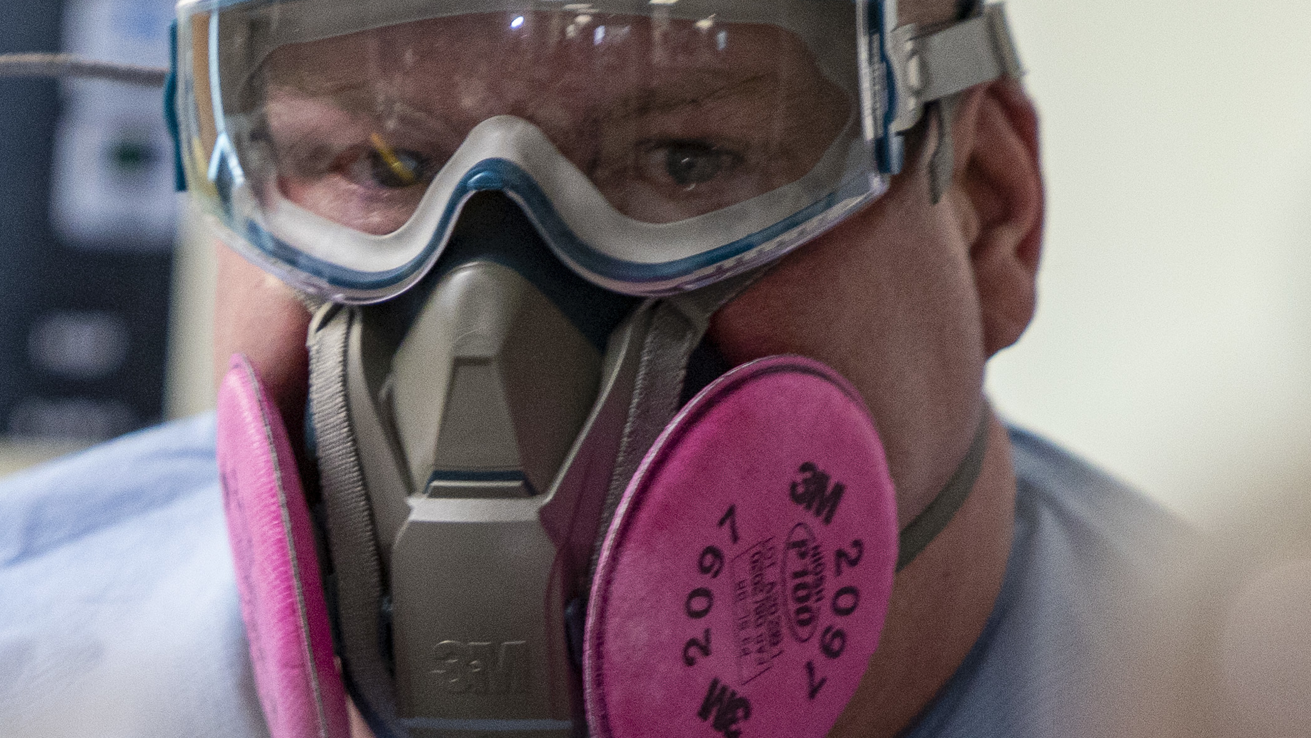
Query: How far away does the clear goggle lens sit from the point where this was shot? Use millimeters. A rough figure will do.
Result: Approximately 730 millimeters.
